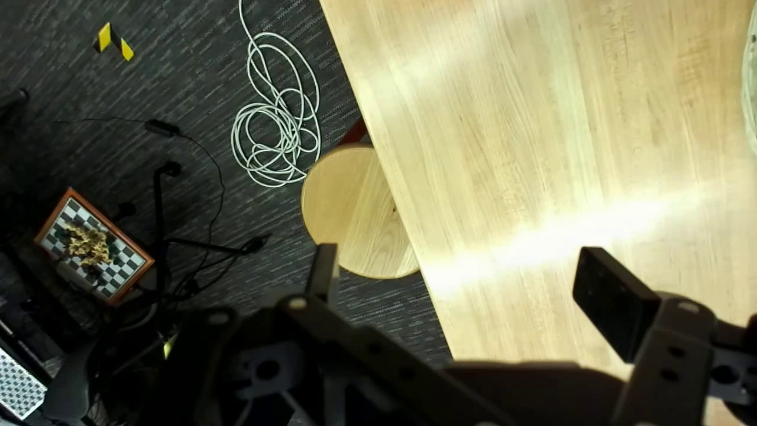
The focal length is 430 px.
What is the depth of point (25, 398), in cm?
169.2
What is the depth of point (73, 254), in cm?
164.9
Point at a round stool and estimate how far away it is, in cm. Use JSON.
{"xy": [350, 215], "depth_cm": 97.2}
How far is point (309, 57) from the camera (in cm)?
153.7
